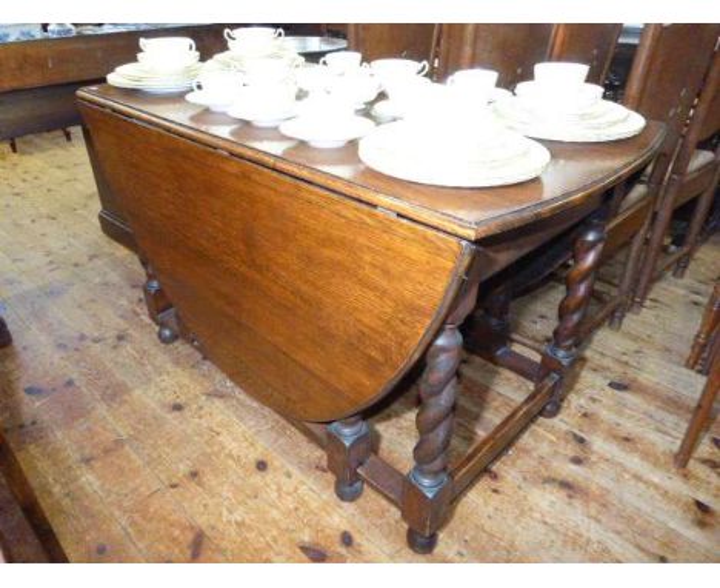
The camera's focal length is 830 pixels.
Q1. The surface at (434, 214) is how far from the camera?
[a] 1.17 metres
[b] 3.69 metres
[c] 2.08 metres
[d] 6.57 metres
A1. a

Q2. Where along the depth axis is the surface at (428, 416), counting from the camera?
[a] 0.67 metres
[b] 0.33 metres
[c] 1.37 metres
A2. c

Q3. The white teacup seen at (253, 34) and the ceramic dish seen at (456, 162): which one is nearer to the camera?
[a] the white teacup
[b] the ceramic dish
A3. b

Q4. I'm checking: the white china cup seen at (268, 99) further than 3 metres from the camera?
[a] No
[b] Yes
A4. a

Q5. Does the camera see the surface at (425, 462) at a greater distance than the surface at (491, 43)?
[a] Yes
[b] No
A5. b

